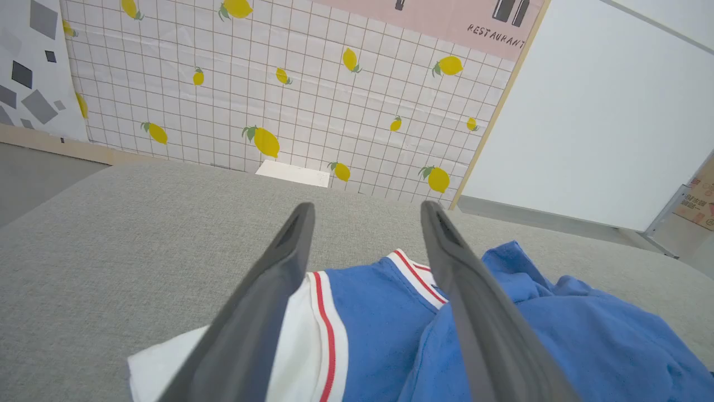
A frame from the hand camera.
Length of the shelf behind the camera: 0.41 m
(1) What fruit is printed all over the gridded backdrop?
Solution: Yellow lemons with green leaves
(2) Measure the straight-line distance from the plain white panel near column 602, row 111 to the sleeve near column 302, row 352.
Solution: roughly 125.3 centimetres
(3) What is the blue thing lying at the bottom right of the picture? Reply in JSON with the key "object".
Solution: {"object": "blue fabric garment"}
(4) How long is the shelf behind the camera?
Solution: The shelf behind the camera is 0.41 m long.
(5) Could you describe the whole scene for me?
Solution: A blue and white garment with red trim lies loosely on a grey surface, with two dark gripper fingers reaching in from the bottom of the view. Behind it stands a backdrop with a grid and fruit pictures, topped by a pink strip with lettering. A plain white panel is on the right.
